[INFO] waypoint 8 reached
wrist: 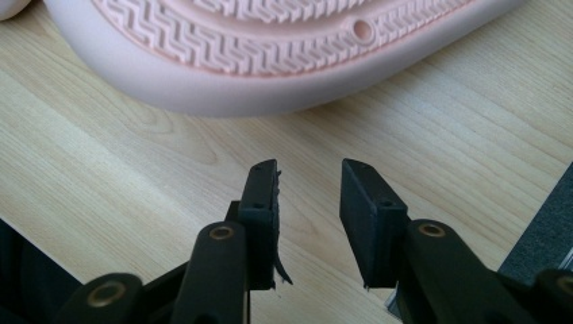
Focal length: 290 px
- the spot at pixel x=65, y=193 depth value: 19.9 cm.
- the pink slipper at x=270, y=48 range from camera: 9.9 cm.
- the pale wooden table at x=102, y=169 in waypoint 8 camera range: 19.8 cm.
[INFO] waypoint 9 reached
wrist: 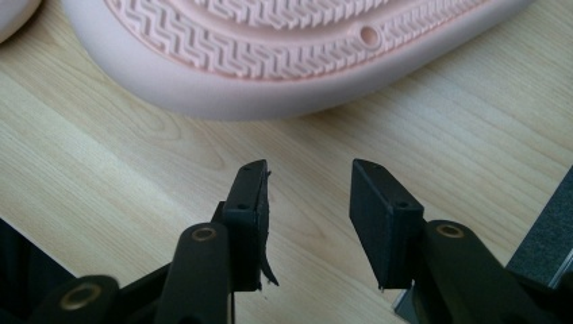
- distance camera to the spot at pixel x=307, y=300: 18.6 cm.
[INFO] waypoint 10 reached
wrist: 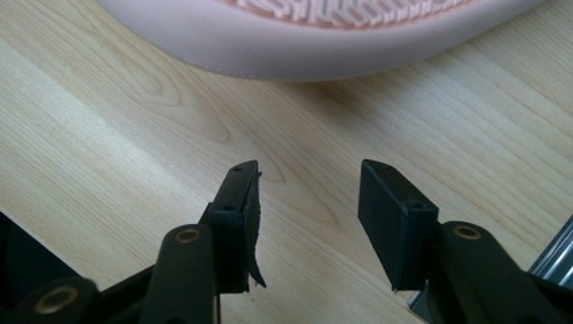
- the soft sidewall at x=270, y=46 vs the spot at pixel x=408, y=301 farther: The spot at pixel x=408, y=301.
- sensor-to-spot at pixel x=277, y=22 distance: 7.4 cm.
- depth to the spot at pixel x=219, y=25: 7.2 cm.
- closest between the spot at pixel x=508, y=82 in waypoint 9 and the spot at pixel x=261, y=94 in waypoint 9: The spot at pixel x=261, y=94 in waypoint 9.
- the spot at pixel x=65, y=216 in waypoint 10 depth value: 17.4 cm.
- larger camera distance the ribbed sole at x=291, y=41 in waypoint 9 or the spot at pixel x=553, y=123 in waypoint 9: The spot at pixel x=553, y=123 in waypoint 9.
